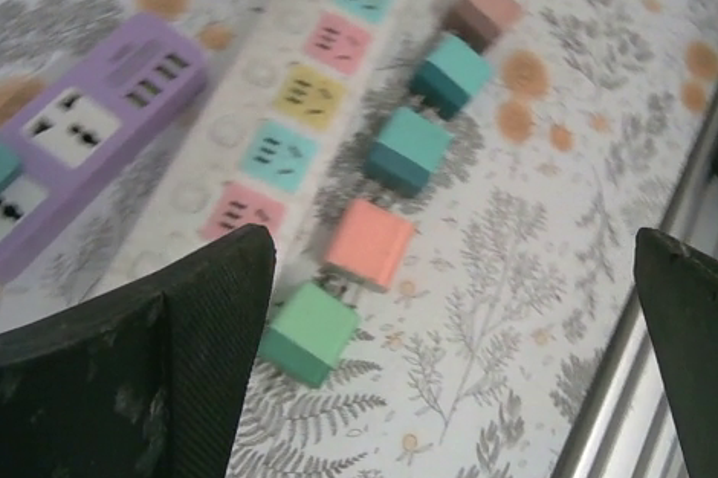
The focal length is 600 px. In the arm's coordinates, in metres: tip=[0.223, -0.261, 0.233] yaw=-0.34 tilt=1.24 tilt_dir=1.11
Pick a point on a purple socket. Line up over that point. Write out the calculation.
Purple socket: at (90, 122)
Where the gripper would land: (334, 316)
Gap right in the picture ≈ -0.136 m
Gap up in the picture ≈ 0.093 m
Picture right, in the arm's axes = (cos(yaw), sin(yaw)) = (cos(-0.34), sin(-0.34)) = (0.943, -0.333)
Picture up, in the arm's axes = (-sin(yaw), cos(yaw)) = (0.333, 0.943)
Move = gap right × picture right + gap up × picture up = -0.136 × (0.943, -0.333) + 0.093 × (0.333, 0.943) = (-0.097, 0.133) m
Goal = tip + move = (0.223, -0.261) + (-0.097, 0.133) = (0.126, -0.128) m
Length of the move = √((-0.097)² + 0.133²) = 0.165 m
Already lined up (within 0.02 m)? 0.165 ≥ 0.02, so no
